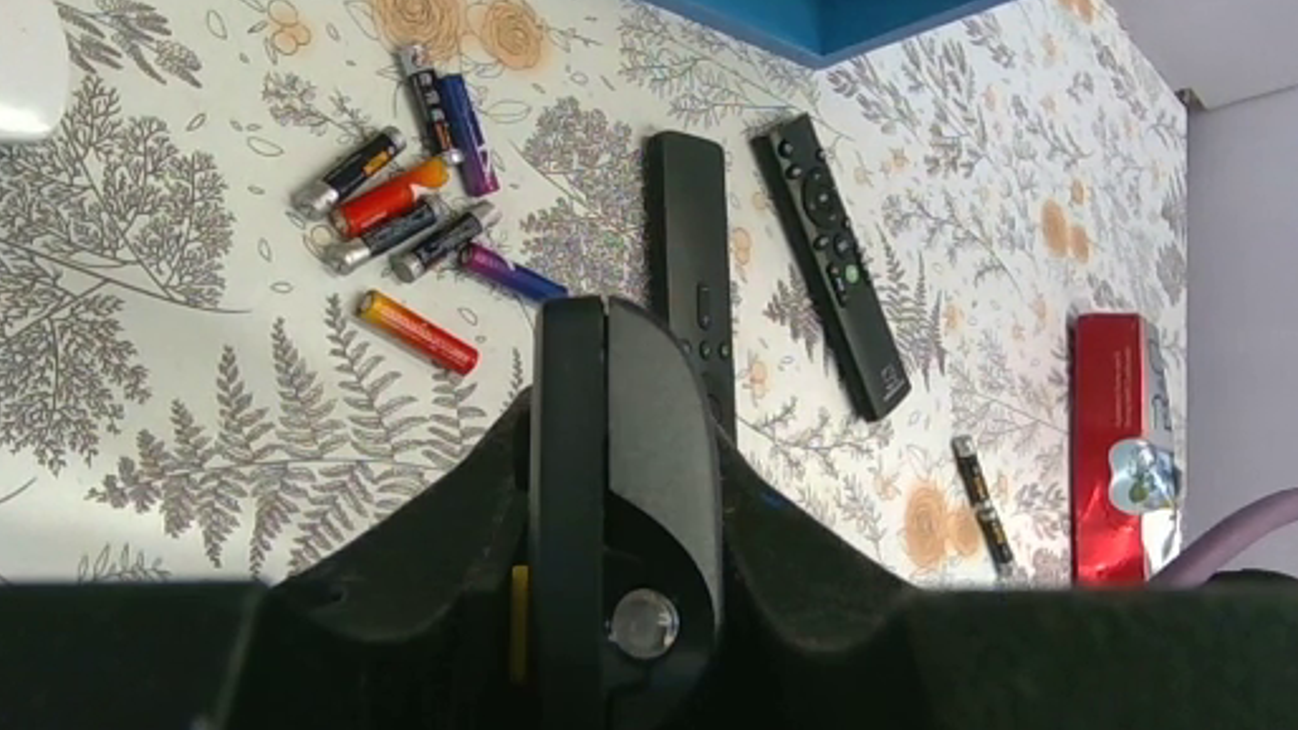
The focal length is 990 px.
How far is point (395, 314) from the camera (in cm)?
31.5
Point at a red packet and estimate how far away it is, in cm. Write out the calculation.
Pixel: (1125, 471)
Edge pixels: (1071, 448), (1170, 448)
Size in the image = 1170 - 1071 = 99 px
True size ≈ 6.1 cm
Distance = focal length × true size / size in the image = 990 × 6.1 / 99 = 61.0 cm
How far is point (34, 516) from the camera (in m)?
0.248
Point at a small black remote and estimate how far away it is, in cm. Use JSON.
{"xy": [685, 193], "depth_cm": 41.0}
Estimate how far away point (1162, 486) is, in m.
0.627
